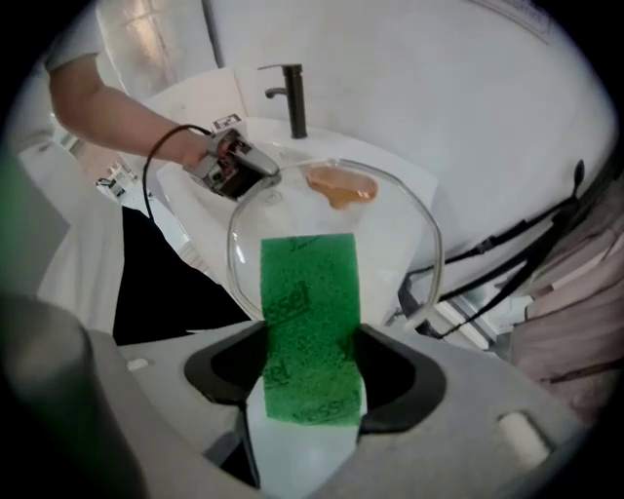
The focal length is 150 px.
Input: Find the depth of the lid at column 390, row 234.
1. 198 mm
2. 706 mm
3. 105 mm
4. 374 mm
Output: 1
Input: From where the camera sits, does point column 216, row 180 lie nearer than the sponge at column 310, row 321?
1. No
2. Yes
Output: 1
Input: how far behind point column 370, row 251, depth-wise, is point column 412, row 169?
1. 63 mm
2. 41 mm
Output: 1
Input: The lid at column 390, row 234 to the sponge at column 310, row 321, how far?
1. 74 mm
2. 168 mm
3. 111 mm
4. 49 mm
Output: 2
